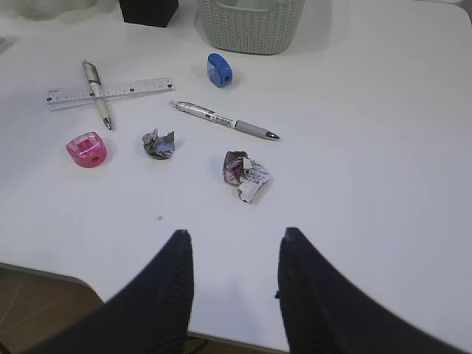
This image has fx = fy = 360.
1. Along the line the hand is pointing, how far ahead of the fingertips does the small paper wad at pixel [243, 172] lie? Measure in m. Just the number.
0.251
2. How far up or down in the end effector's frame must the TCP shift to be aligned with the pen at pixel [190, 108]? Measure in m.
0.054 down
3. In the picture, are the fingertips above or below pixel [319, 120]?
below
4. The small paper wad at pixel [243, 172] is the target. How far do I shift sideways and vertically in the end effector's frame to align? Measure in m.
0.015 right; 0.098 down
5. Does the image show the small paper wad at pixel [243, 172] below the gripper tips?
no
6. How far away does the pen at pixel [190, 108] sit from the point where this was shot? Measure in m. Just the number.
0.459
